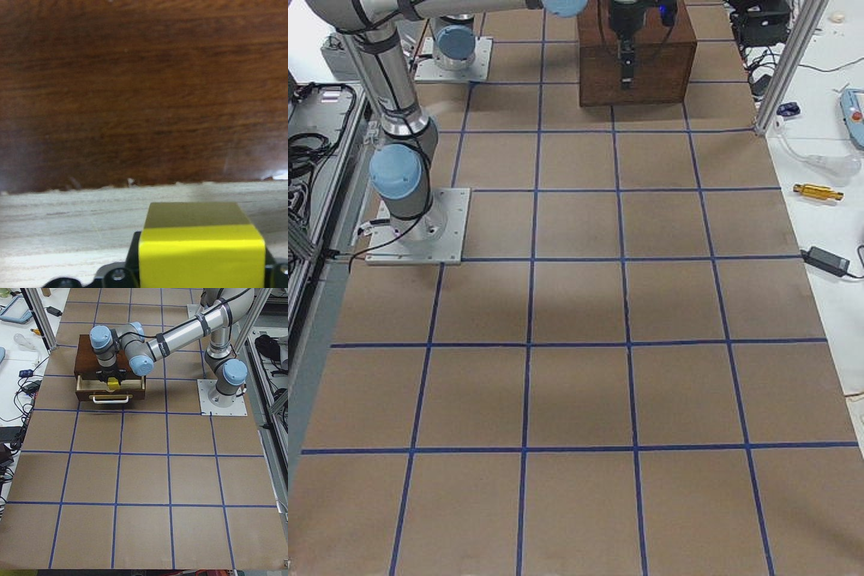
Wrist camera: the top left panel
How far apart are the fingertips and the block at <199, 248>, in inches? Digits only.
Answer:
2.2
